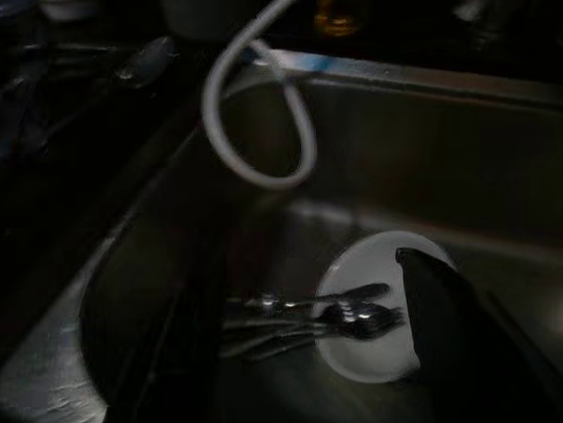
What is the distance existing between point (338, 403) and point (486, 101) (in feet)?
1.05

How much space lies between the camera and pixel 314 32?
399 millimetres

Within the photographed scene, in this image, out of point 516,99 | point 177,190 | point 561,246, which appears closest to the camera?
point 177,190

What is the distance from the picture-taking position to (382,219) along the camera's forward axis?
1.540 feet

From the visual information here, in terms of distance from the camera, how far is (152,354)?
6.8cm

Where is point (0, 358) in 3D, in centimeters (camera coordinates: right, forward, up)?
(-13.4, 18.2, -7.0)

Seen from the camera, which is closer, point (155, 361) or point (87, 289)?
point (155, 361)

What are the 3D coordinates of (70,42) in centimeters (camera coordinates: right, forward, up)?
(-21.3, 37.8, 17.0)

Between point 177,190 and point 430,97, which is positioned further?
point 430,97

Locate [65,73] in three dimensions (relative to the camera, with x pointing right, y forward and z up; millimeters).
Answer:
(-186, 324, 119)

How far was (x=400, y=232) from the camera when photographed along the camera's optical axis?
1.285ft

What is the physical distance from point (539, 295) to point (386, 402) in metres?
0.21

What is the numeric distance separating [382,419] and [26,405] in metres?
0.28

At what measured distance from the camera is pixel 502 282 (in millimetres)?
419

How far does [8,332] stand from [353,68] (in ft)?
1.16

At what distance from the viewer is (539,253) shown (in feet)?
1.40

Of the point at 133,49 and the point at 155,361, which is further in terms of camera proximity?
the point at 133,49

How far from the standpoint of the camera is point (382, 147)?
16.33 inches

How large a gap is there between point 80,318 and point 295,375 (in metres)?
0.23

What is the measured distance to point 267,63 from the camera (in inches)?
15.20

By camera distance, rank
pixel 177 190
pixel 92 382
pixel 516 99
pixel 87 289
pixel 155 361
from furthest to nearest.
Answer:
pixel 516 99 > pixel 177 190 > pixel 87 289 > pixel 92 382 > pixel 155 361

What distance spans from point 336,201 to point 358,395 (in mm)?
226

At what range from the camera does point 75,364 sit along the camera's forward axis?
189mm
